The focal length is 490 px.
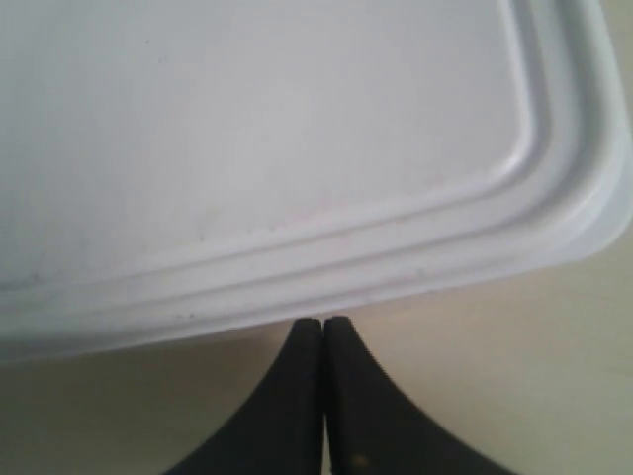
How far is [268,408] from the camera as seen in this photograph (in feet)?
0.256

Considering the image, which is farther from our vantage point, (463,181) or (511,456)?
(463,181)

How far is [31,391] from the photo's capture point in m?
0.184

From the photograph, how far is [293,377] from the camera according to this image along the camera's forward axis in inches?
3.45

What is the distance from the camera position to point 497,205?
14.4 cm

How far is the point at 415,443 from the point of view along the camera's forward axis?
67 millimetres

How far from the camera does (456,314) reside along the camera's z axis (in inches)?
5.57

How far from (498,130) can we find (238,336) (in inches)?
4.18

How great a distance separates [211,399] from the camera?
0.159 meters

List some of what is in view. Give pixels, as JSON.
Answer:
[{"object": "container", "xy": [278, 130]}]

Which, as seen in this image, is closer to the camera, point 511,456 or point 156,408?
point 511,456

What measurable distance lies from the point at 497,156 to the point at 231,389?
111mm

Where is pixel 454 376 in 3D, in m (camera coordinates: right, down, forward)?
(0.039, 0.044, 0.137)

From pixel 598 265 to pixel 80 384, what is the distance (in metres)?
0.174

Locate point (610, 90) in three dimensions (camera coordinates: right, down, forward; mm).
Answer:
(87, -38, 145)

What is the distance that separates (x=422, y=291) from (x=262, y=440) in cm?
8.7

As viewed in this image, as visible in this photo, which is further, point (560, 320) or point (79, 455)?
point (79, 455)

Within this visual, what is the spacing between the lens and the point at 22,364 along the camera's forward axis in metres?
0.189
